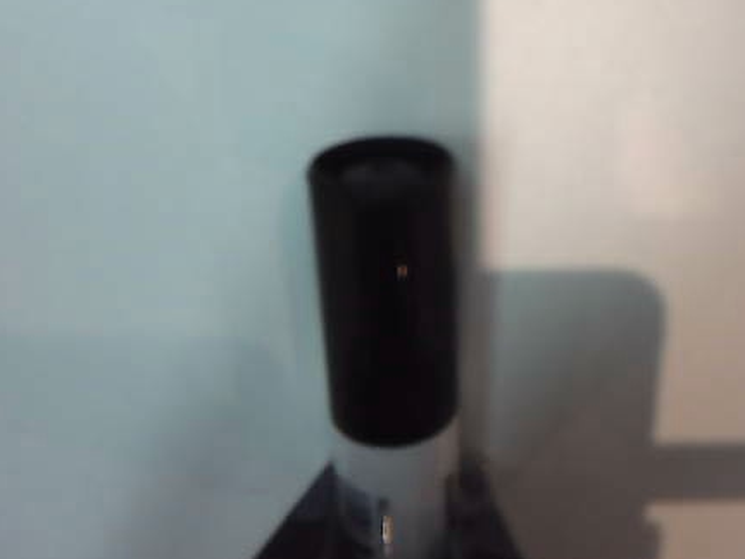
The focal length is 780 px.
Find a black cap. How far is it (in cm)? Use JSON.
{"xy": [380, 192], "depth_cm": 7.3}
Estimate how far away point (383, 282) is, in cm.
7.6
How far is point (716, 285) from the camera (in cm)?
9.2
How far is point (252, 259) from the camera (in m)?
0.089
